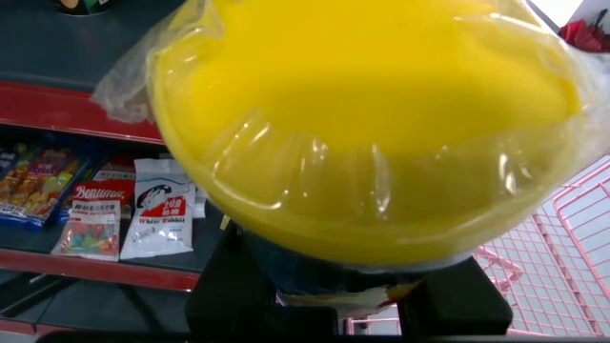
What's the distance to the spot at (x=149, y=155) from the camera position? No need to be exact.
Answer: about 76 centimeters
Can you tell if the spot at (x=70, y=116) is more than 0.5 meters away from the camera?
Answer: no
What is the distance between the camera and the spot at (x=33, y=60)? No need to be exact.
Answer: about 31 centimeters
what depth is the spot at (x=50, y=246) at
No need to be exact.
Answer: about 61 centimeters
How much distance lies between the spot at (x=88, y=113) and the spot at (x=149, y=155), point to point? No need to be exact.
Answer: about 50 centimeters
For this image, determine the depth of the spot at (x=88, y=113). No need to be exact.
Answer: about 29 centimeters
